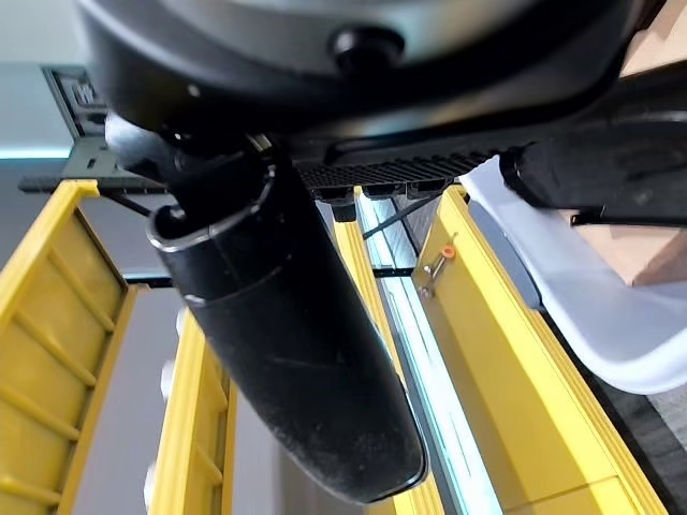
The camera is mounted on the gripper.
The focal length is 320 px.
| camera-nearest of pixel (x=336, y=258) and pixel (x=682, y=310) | Pixel (x=336, y=258). |
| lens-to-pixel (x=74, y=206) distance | 892 millimetres. |
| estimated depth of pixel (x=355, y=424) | 81 millimetres. |
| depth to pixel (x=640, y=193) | 313 millimetres. |
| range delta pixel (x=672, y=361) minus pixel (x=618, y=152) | -72 millimetres. |
